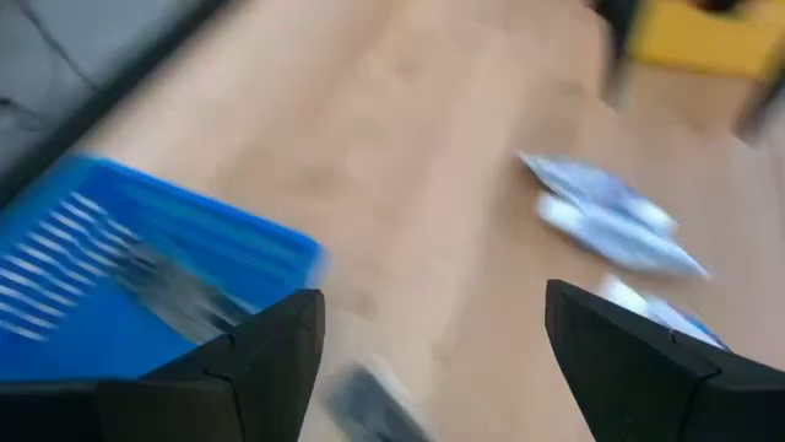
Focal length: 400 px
Q: Distance the end effector must still advance to draw even with the blue tray at (102,338)?
A: around 4 in
Q: Figure out whether the blue tray at (102,338) lies left or right of the hand.
A: left
Q: What's the tool-frame vertical offset between the gripper's line and the blue tray at (102,338)?
A: down 3 in
